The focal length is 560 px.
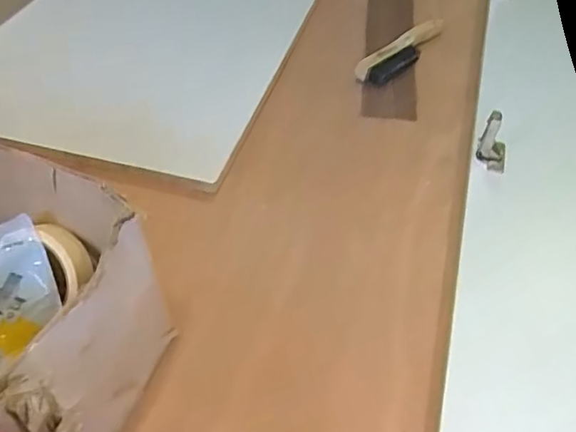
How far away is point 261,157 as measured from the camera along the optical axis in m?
0.73

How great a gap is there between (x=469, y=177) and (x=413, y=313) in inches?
9.58

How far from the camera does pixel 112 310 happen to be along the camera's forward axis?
0.44 metres

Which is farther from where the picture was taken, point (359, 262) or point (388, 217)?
point (388, 217)

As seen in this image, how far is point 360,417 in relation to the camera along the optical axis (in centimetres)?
51.5

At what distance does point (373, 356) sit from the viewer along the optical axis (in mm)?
554

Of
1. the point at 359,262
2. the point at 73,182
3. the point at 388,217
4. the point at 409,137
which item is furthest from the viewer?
the point at 409,137

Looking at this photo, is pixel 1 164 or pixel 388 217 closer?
pixel 1 164

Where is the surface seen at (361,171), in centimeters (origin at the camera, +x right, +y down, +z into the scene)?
(10.0, -6.1, 76.3)

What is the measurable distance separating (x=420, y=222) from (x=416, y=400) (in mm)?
242

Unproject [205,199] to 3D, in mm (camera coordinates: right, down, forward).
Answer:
(-106, -21, 716)

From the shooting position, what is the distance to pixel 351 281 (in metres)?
0.61

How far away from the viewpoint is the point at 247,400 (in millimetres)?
528

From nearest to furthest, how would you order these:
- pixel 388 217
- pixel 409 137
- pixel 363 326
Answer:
pixel 363 326
pixel 388 217
pixel 409 137

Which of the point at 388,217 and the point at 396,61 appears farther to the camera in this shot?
the point at 396,61

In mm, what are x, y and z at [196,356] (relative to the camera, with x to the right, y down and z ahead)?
(-92, 141, 561)

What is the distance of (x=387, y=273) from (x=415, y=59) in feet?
1.53

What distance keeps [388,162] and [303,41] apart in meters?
0.31

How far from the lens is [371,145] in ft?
2.64

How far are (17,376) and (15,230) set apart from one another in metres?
0.18

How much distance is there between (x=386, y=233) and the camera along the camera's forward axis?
0.68 metres

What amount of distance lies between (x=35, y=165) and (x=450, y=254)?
452 millimetres

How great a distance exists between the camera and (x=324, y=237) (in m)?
0.67
